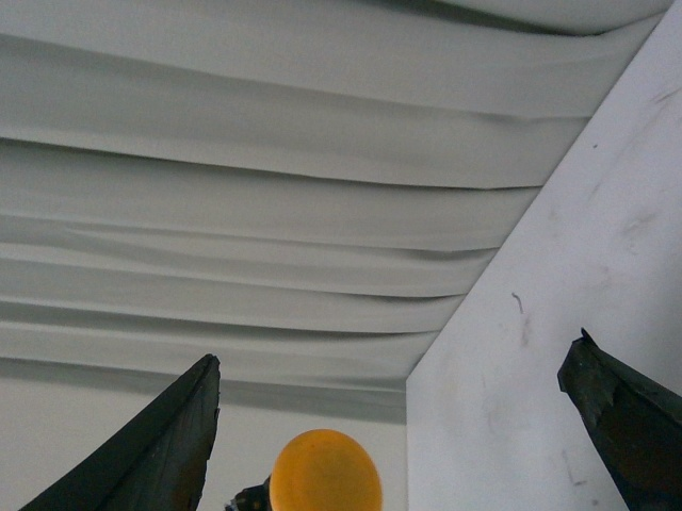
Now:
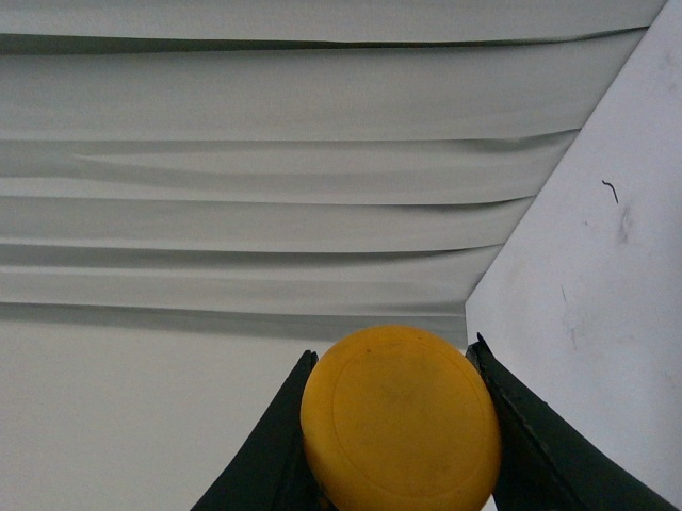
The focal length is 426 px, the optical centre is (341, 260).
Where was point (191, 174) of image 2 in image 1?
[172, 255]
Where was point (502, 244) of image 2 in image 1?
[439, 331]
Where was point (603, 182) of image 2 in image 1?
[513, 295]
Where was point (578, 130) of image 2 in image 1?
[497, 248]
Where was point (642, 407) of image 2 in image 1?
[536, 484]
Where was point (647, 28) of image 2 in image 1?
[541, 187]
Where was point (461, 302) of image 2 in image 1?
[403, 379]
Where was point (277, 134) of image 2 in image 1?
[254, 233]
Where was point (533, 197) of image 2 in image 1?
[463, 296]
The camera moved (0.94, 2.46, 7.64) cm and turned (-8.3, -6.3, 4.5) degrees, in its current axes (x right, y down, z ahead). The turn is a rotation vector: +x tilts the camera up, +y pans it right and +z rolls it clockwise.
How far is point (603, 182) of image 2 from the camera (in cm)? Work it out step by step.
Same point in image 1: (513, 295)
Lens distortion: small
With the camera's turn undone = (513, 295) rotated by (8.3, 6.3, -4.5) degrees = (570, 217)
Shift in y = 217 - 182 = 35 px
Pixels from centre = 217 - 260 = -43 px
Depth = (focal length * move down - pixels from centre * move ahead) / shift = (426 * 2.46 - (-43) * 7.64) / 35 = (1047.96 - (-328.52)) / 35 = 1376.48 / 35 = 39.3 cm
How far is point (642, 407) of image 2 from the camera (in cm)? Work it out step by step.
Same point in image 1: (536, 484)
Lens distortion: small
With the camera's turn undone = (536, 484) rotated by (8.3, 6.3, -4.5) degrees = (596, 404)
Shift in x = 596 - 642 = -46 px
Pixels from centre = 596 - 341 = 255 px
Depth = (focal length * move right - pixels from centre * move ahead) / shift = (426 * 0.94 - 255 * 7.64) / (-46) = (400.44 - 1948.2) / (-46) = -1547.76 / (-46) = 33.6 cm
